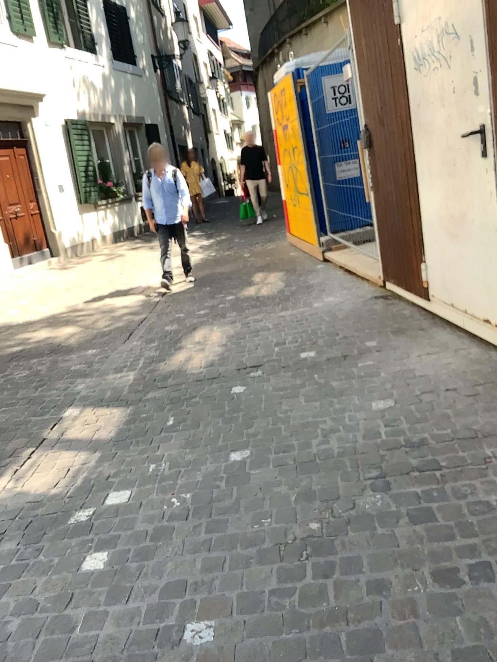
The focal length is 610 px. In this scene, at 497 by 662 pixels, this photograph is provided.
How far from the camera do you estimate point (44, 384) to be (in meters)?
4.48

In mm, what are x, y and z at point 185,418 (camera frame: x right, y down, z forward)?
(-353, 496, 3426)

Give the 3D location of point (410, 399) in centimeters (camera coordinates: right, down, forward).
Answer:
(83, 35, 312)

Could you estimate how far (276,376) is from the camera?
3.79m

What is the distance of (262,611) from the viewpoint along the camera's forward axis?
1.86 metres

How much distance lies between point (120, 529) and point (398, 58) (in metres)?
3.30

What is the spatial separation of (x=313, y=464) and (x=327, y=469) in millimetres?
90

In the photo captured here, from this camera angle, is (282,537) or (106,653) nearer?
(106,653)

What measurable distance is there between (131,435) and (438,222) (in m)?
2.25

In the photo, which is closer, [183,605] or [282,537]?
[183,605]

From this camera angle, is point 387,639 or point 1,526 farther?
point 1,526

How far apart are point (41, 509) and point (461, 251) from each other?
2636 millimetres

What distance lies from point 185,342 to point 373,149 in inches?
81.1

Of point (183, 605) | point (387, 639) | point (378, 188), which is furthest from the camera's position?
point (378, 188)

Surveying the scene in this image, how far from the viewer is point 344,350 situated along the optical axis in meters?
4.00

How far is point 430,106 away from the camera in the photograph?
354 centimetres

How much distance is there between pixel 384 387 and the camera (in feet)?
10.9

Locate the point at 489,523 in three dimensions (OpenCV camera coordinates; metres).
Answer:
(0.82, 0.65, 2.05)

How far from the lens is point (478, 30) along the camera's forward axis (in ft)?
9.41

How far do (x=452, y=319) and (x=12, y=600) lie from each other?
117 inches

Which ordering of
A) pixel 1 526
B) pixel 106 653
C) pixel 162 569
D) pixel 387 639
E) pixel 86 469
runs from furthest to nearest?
pixel 86 469 → pixel 1 526 → pixel 162 569 → pixel 106 653 → pixel 387 639

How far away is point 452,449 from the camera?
2.56m

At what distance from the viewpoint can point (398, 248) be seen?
15.1 ft
